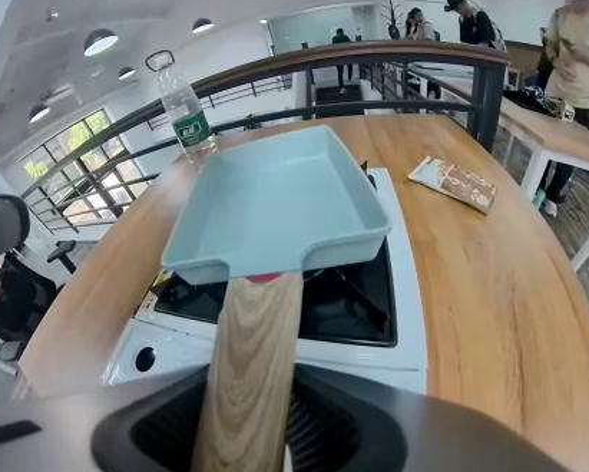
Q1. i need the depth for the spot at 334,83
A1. Approximately 560.1 cm.

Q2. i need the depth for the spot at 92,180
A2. Approximately 131.6 cm.

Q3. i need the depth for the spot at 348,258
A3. Approximately 14.2 cm.

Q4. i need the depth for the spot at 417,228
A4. Approximately 31.1 cm.

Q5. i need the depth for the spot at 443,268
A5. Approximately 25.7 cm.

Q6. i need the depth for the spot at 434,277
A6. Approximately 25.1 cm.

